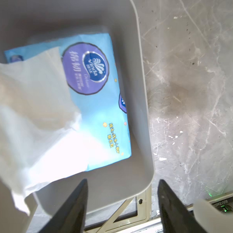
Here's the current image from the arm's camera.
In the end effector's own frame, reaching the blue pack at pixel (94, 112) takes a move of 2.7 cm to the left, 2.8 cm up and 5.8 cm forward.
